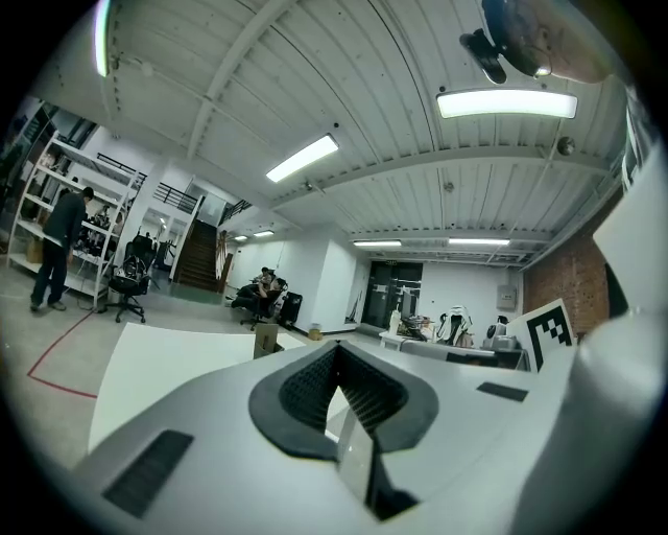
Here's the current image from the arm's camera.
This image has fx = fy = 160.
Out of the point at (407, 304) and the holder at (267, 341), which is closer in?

the holder at (267, 341)

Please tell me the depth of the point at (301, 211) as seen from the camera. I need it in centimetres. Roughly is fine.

366 cm

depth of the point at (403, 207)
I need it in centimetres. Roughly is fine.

272 cm

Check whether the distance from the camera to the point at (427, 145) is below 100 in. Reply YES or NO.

YES

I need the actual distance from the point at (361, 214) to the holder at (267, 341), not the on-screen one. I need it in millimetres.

3233 mm

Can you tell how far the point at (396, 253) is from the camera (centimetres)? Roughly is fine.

488 cm

